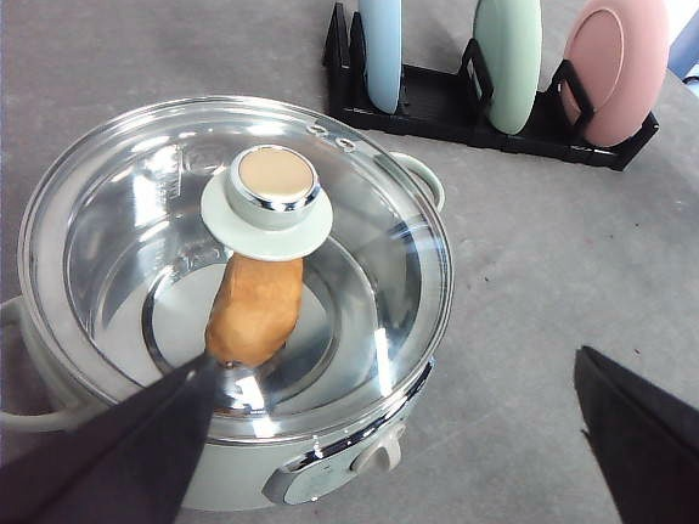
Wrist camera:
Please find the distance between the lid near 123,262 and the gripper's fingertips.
Close to 31.3 cm.
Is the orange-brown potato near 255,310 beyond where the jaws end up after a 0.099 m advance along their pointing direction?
yes
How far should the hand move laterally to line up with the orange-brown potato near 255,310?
Maybe 8.9 cm to the left.
